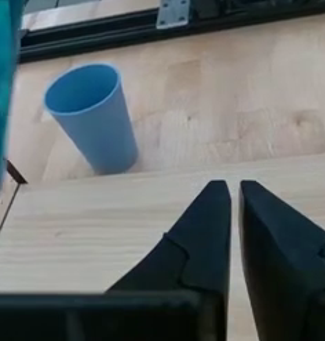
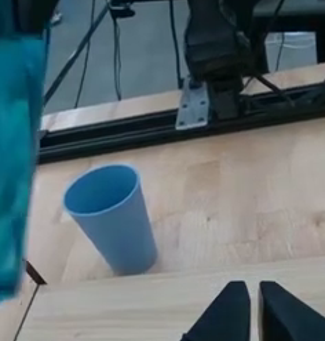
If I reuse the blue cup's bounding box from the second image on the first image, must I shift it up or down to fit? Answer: up
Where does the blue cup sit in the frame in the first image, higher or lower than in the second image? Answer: higher
